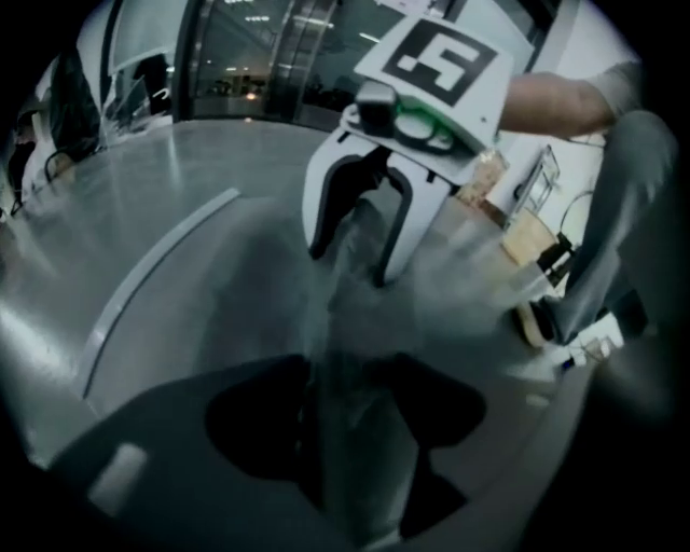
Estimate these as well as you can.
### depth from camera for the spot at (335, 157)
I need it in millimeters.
Roughly 102 mm.

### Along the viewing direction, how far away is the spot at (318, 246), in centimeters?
Roughly 12.9 cm.

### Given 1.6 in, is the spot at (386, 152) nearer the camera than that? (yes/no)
No.

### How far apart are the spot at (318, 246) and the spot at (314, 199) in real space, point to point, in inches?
Roughly 1.4 in.

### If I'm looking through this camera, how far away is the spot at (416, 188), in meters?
Roughly 0.091 m.

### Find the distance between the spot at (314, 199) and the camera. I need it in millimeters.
Roughly 117 mm.

